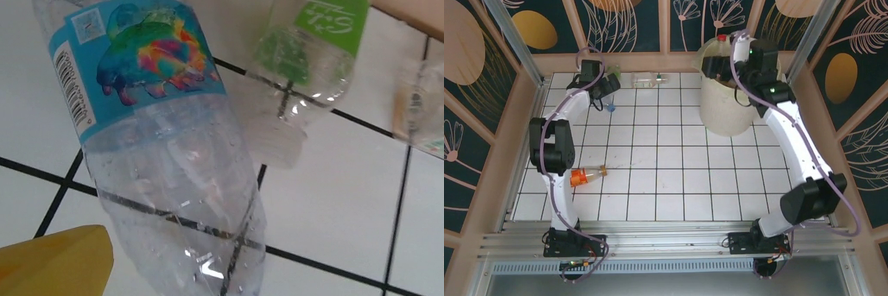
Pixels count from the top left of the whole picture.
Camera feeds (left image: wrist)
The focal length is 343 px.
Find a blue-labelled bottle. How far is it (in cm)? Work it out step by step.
Position in the image: (145, 125)
Endpoints: (88, 168), (232, 112)
Size in pixels = √((232 - 88)² + (168 - 112)²) = 155 px
True size ≈ 6.6 cm
Distance = focal length · true size / size in pixels = 343 · 6.6 / 155 = 14.6 cm
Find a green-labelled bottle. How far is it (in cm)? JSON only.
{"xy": [314, 40], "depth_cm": 18.1}
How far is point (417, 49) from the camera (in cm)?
27.5
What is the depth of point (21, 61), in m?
0.19
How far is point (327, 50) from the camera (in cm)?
18.2
